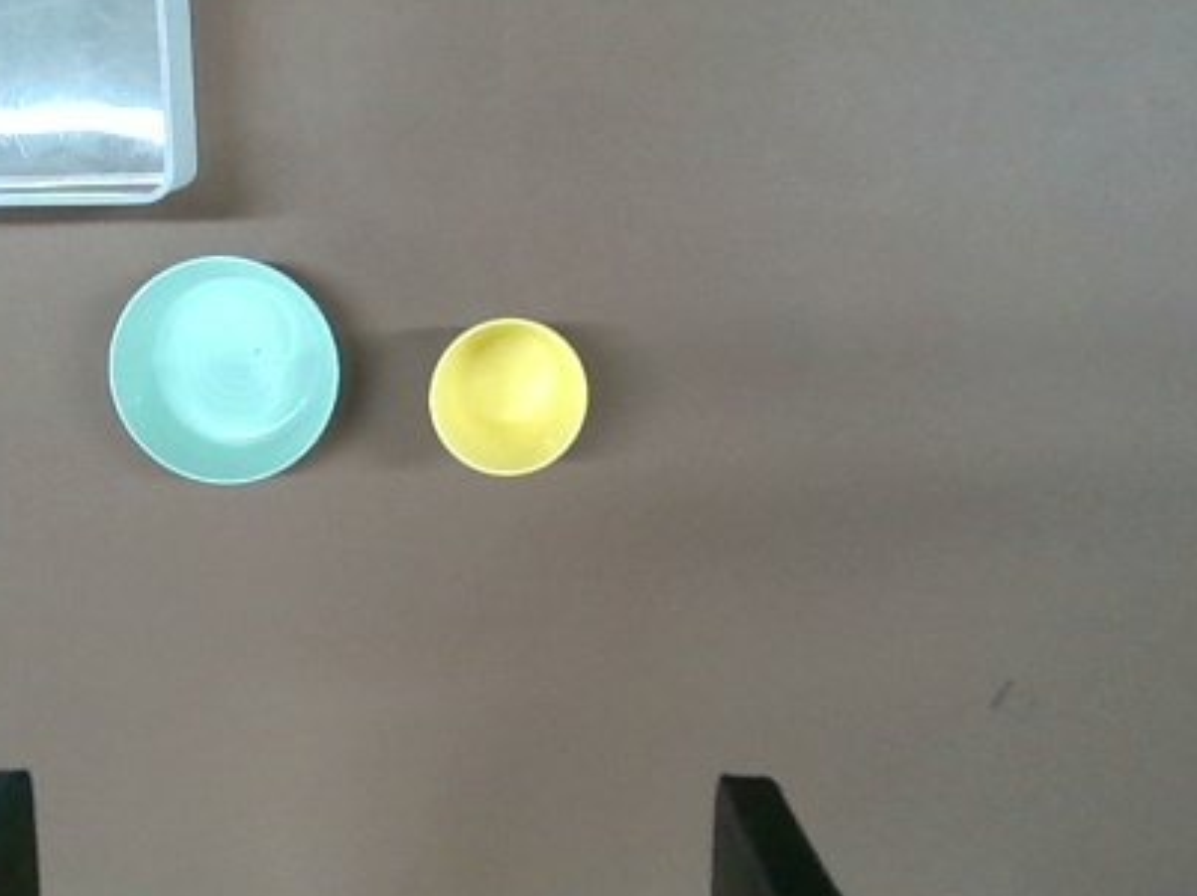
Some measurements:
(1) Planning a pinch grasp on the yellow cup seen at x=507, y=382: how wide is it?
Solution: Approx. 8.3cm.
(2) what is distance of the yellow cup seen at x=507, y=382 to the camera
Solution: Approx. 62.6cm.
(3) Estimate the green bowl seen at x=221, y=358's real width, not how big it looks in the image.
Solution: Approx. 12.0cm.
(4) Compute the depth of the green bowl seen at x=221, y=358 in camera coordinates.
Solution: Approx. 64.0cm.
